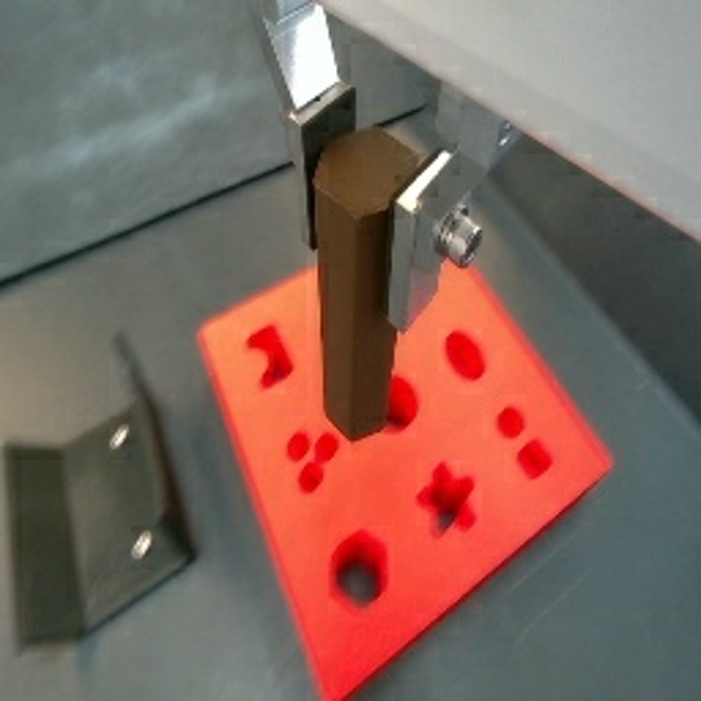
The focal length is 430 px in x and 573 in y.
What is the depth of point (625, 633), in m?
0.300
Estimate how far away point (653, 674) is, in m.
0.290
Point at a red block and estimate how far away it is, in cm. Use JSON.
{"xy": [371, 540], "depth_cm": 28.5}
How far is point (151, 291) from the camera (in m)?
0.433
